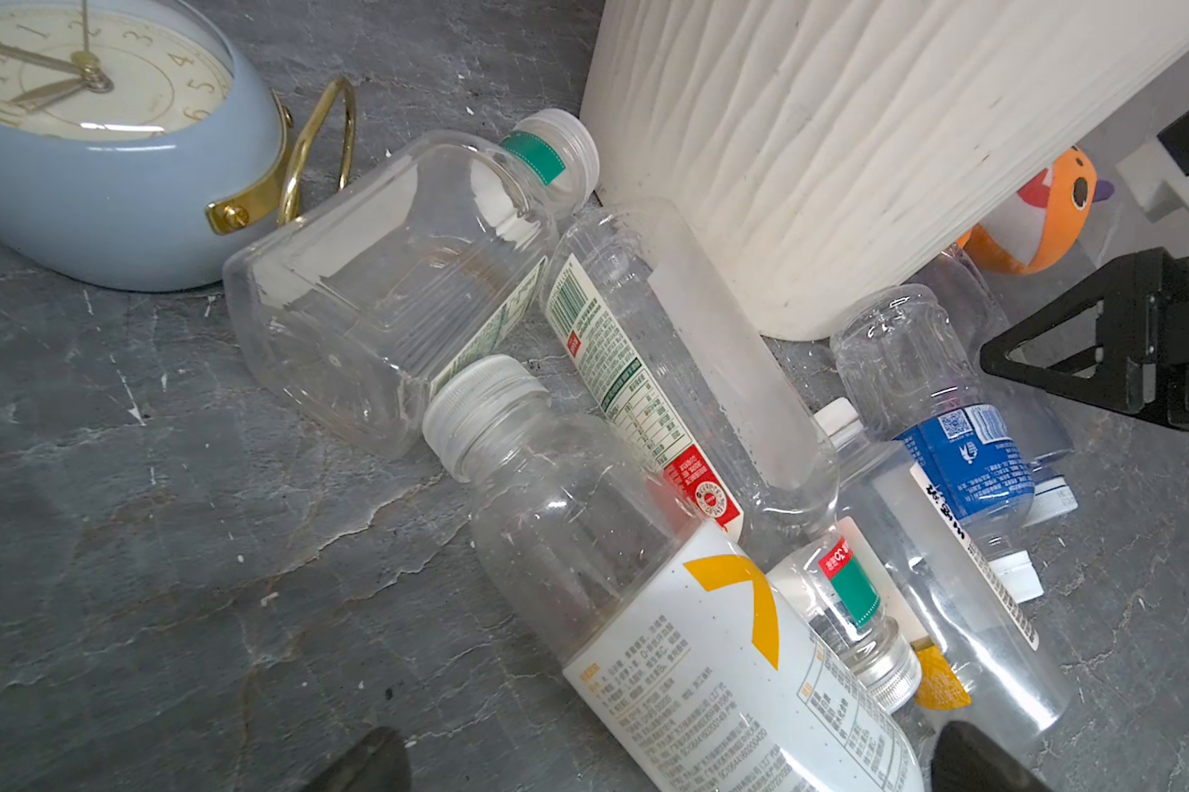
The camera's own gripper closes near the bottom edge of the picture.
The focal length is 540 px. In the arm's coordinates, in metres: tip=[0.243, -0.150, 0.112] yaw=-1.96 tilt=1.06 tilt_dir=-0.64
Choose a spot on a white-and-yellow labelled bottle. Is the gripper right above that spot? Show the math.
White-and-yellow labelled bottle: at (736, 708)
Going straight down, the gripper lands at: (537, 786)
Offset right in the picture ≈ 0.037 m
Offset up in the picture ≈ 0.016 m
Picture right, in the arm's axes = (cos(yaw), sin(yaw)) = (cos(-1.96), sin(-1.96)) = (-0.379, -0.925)
Picture up, in the arm's axes = (-sin(yaw), cos(yaw)) = (0.925, -0.379)
Move = offset right × picture right + offset up × picture up = 0.037 × (-0.379, -0.925) + 0.016 × (0.925, -0.379) = (0.001, -0.040) m
Goal = tip + move = (0.243, -0.150) + (0.001, -0.040) = (0.244, -0.190) m
Distance to move = √(0.001² + (-0.040)²) = 0.040 m
Lined up (within 0.02 m)? 0.040 ≥ 0.02, so no
